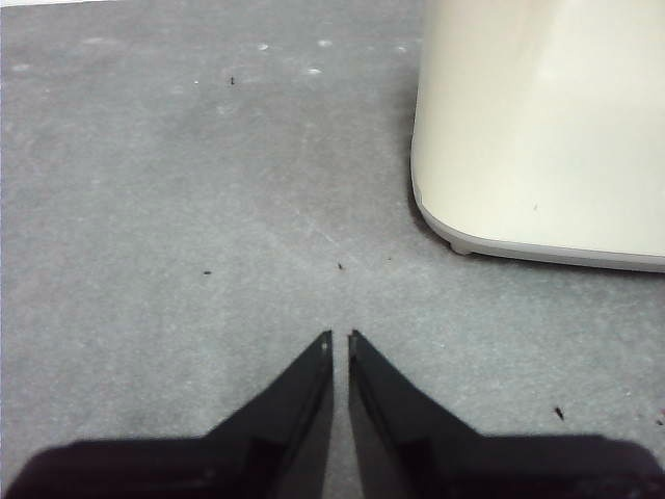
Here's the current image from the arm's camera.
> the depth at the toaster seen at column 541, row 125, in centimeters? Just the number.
18.8
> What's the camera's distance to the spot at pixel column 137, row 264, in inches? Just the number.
10.4
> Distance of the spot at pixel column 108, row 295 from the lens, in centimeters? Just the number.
24.8
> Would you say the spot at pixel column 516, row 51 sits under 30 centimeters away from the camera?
yes
